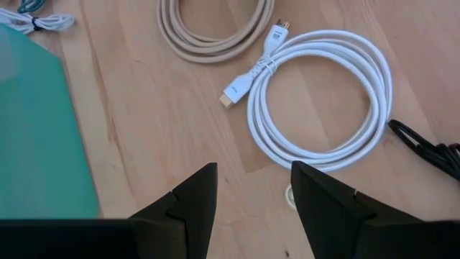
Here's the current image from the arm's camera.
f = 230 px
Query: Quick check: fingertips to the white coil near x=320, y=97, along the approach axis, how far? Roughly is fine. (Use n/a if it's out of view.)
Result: 6 inches
